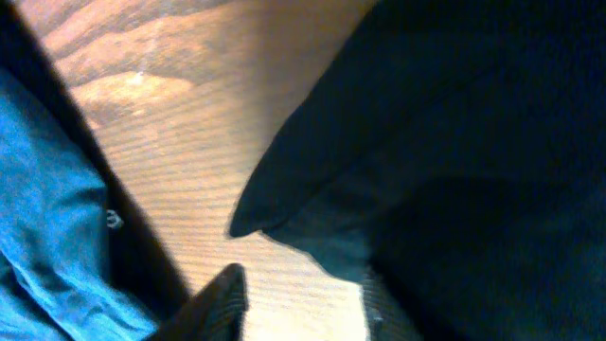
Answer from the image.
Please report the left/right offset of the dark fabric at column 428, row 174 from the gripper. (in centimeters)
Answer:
About 3.0 cm to the right.
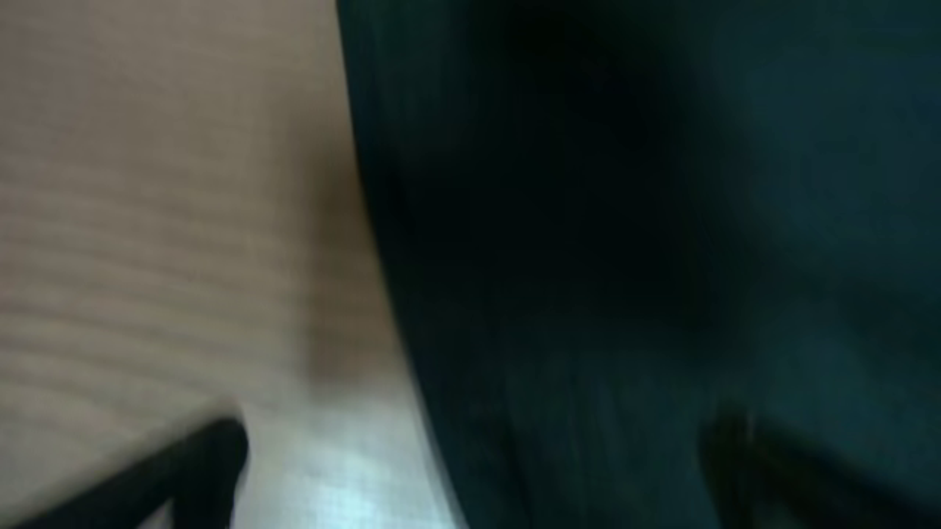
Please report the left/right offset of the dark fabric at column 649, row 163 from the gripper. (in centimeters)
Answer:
About 5.8 cm to the right.
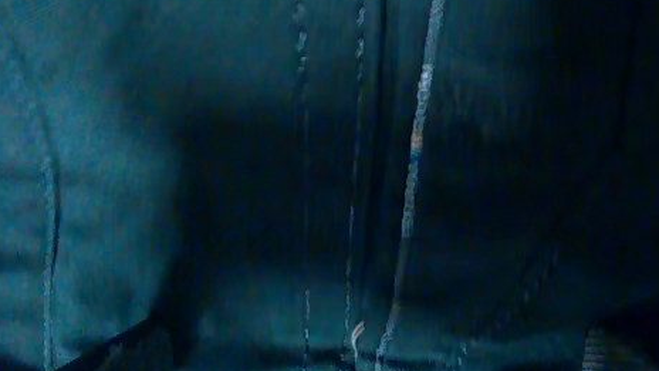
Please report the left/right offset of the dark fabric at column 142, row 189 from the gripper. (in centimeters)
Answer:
About 4.6 cm to the left.
